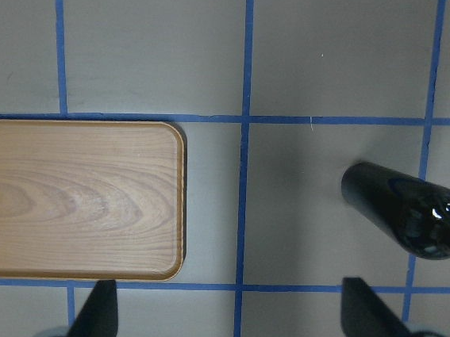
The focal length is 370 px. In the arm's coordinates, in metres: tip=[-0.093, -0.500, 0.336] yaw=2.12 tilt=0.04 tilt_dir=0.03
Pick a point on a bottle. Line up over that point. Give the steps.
Bottle: at (408, 207)
Spot straight below the gripper: (212, 161)
Error right in the picture ~ 0.185 m
Error up in the picture ~ -0.022 m
Picture right, in the arm's axes = (cos(yaw), sin(yaw)) = (cos(2.12), sin(2.12)) = (-0.522, 0.853)
Picture up, in the arm's axes = (-sin(yaw), cos(yaw)) = (-0.853, -0.522)
Move = error right * picture right + error up * picture up = 0.185 * (-0.522, 0.853) + (-0.022) * (-0.853, -0.522) = (-0.078, 0.169) m
Target = tip + move = (-0.093, -0.500) + (-0.078, 0.169) = (-0.171, -0.331) m
Distance to move = sqrt((-0.078)**2 + 0.169**2) = 0.186 m
Lined up to begin with (within 0.02 m)? 0.186 >= 0.02, so no
